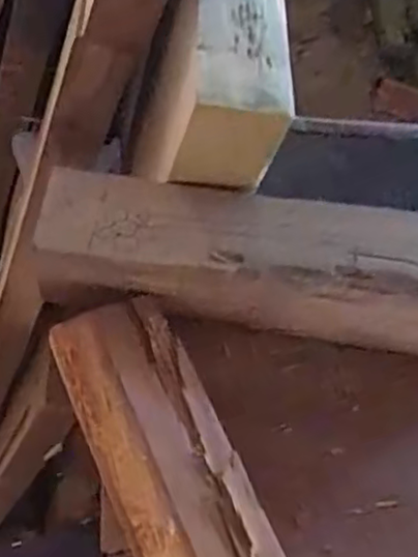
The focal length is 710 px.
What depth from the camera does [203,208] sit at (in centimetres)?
28.8

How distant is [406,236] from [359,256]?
2.2cm

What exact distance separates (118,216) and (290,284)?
0.235ft

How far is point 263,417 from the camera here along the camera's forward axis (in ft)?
0.947

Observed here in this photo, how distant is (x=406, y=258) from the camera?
0.287 meters

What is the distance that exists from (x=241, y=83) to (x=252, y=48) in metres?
0.021

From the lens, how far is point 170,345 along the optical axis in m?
0.274

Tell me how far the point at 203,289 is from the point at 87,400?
6.4 cm

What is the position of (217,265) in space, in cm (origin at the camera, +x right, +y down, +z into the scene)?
(0.3, -0.5, 27.7)

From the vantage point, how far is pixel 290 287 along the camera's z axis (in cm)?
28.0

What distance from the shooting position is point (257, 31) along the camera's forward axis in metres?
0.287

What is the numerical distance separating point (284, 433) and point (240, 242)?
0.254 feet

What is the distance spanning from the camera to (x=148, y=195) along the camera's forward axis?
286 mm

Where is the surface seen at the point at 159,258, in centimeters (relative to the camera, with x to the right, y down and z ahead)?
(-1.9, -0.8, 27.6)

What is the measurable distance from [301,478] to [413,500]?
4.2cm

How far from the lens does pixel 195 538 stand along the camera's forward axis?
23.7 cm

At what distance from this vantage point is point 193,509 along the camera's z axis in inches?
9.59

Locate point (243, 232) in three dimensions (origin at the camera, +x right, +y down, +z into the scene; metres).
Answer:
(0.013, -0.018, 0.284)
